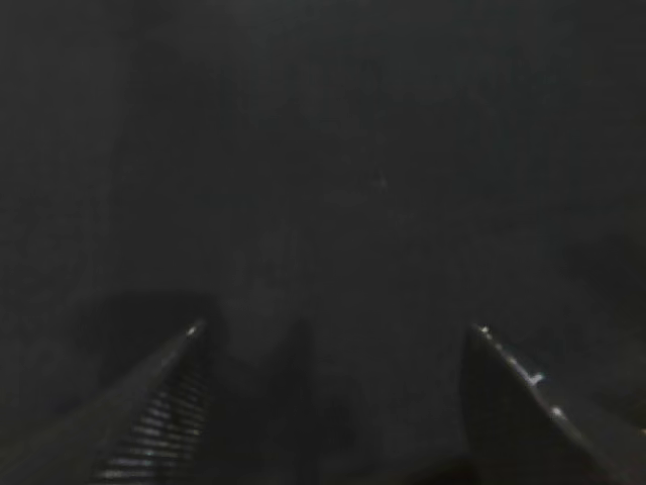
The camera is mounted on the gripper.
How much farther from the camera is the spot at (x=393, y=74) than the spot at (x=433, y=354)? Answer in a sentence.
The distance from the camera to the spot at (x=393, y=74) minus the distance to the spot at (x=433, y=354) comes out to 0.097 m.
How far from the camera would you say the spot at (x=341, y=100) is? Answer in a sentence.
The distance between the lens and the spot at (x=341, y=100) is 0.355 m.
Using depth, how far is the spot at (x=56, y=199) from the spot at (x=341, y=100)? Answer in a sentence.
The spot at (x=56, y=199) and the spot at (x=341, y=100) sit about 0.199 m from each other.
